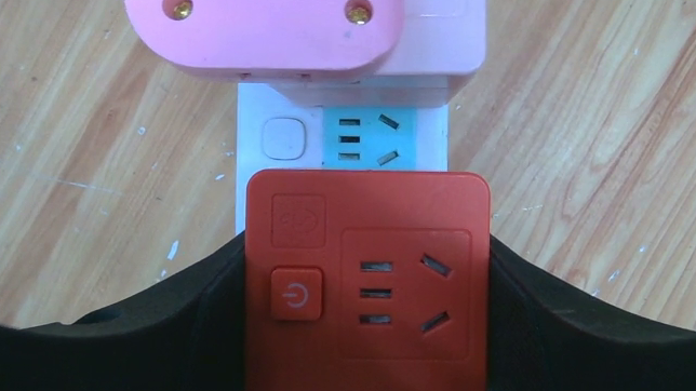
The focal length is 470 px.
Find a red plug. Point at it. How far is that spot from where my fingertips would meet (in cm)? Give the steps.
Where the fingertips would meet: at (370, 228), depth: about 14.9 cm
Red plug: at (369, 238), depth: about 11.0 cm
Forward = object depth - fingertip depth = 11.0 - 14.9 = -3.9 cm
Right of the fingertips: about 0.0 cm
Down from the fingertips: about -0.2 cm
Distance = sqrt(forward^2 + right^2 + down^2) = sqrt((-3.9)^2 + 0.0^2 + (-0.2)^2) = 3.9 cm
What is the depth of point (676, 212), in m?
0.197
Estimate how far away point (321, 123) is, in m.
0.168
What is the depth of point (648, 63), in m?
0.197
